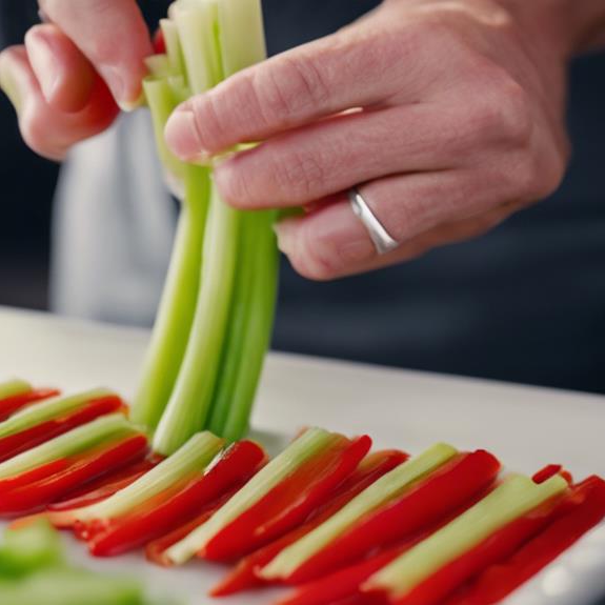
(1) Estimate the camera's range to the silver wedding ring.
A: 0.275m
B: 0.416m
C: 0.629m
D: 0.182m
Solution: C
(2) What is the longest measurement of the silver wedding ring? I need it in m.
Solution: 0.022m
(3) Give me the range from the camera to the celery stalk near [202, 333].
A: 2.986m
B: 0.661m
C: 6.346m
D: 1.405m
Solution: B
